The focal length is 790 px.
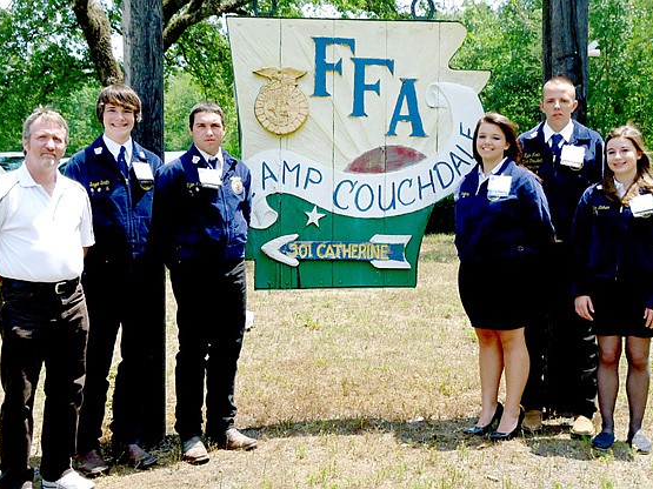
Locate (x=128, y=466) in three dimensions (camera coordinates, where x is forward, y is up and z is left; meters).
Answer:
(4.06, -1.14, 1.02)

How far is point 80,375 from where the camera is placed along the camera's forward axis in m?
3.62

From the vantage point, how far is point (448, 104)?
471 centimetres

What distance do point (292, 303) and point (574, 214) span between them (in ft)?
17.6

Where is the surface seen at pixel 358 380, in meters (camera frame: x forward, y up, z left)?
(5.89, -1.02, -0.24)

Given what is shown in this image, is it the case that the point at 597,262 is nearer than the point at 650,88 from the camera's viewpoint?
Yes

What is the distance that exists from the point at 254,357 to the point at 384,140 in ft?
8.85

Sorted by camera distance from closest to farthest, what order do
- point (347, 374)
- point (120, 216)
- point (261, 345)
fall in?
1. point (120, 216)
2. point (347, 374)
3. point (261, 345)

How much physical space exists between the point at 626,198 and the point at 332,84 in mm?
1756

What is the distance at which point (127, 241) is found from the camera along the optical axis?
3792 mm

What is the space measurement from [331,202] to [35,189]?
1.79m

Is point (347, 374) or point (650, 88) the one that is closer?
point (347, 374)

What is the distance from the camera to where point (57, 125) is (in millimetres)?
3458

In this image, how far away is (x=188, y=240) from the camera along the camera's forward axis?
12.8 ft

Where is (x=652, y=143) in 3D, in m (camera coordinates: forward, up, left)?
(29.49, 3.77, -12.22)

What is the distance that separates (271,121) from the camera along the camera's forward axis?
4.52m

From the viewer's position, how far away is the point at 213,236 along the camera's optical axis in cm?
388

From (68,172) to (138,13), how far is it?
1030 mm

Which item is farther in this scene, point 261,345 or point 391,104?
point 261,345

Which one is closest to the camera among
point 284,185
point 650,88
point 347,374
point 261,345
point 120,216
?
point 120,216

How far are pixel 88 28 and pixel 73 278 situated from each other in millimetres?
8809

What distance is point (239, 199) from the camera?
405 centimetres

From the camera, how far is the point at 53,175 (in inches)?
137
